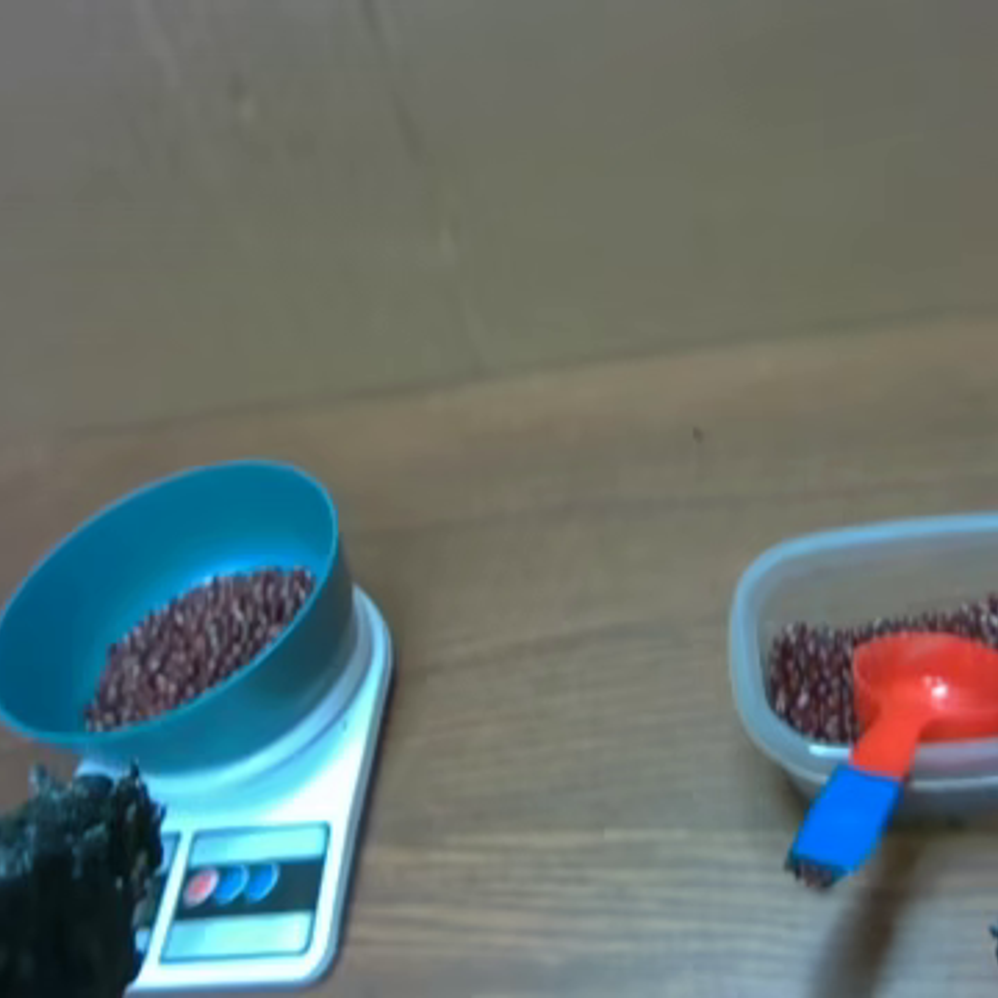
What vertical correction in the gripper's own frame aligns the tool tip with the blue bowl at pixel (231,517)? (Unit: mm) down: 141 millimetres
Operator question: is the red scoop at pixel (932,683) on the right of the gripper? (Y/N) Y
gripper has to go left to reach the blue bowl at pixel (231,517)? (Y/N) Y
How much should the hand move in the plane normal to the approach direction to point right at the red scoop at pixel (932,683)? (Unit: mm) right: 131 millimetres, then down: 143 millimetres
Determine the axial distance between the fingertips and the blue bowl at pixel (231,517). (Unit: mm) about 363 millimetres
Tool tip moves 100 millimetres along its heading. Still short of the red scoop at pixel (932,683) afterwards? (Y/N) Y
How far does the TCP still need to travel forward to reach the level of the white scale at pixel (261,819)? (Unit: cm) about 23.5 centimetres
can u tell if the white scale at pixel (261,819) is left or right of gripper left
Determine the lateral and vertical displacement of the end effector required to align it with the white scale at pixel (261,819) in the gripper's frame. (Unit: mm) left: 153 millimetres, then down: 230 millimetres
